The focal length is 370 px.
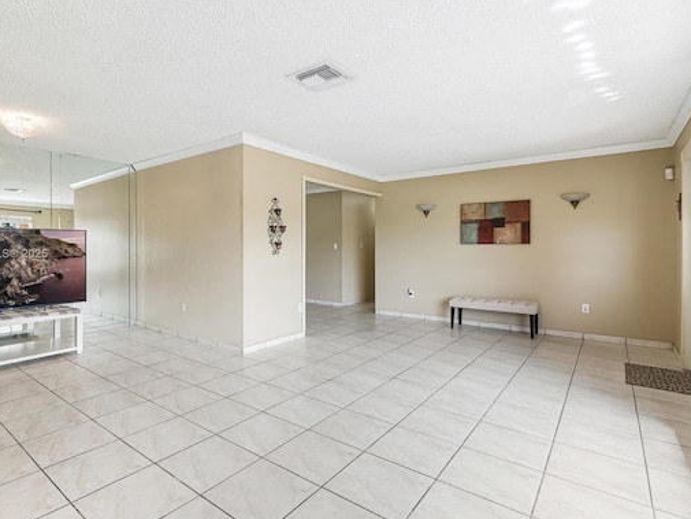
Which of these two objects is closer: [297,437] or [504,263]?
[297,437]

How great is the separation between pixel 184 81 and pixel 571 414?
3980mm

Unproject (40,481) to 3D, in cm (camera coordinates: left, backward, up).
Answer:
(167, -189, -121)

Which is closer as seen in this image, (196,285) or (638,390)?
(638,390)

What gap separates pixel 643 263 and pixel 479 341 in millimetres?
2270

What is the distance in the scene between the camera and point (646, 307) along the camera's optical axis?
5.17m

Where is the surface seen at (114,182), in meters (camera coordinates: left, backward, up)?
(3.83, -5.78, 1.27)

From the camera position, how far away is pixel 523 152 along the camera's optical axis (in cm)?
545

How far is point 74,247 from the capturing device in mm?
4389

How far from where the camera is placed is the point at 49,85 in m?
2.78

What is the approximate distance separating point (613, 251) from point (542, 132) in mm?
2028

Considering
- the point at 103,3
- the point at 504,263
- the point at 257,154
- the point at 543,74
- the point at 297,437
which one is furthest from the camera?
the point at 504,263

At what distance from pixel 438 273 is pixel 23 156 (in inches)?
249

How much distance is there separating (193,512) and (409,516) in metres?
1.03

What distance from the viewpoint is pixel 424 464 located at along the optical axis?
7.42 ft

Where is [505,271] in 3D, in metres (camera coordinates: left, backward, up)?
(-2.42, -6.01, -0.18)

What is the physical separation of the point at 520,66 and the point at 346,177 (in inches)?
141

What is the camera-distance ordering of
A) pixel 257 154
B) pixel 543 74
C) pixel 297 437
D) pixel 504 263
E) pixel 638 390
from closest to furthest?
1. pixel 297 437
2. pixel 543 74
3. pixel 638 390
4. pixel 257 154
5. pixel 504 263

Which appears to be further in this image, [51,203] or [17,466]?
[51,203]

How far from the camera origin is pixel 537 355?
4660mm

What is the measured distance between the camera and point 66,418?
2617 mm

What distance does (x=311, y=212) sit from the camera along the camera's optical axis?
28.1ft

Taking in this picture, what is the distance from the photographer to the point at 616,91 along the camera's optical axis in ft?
11.1
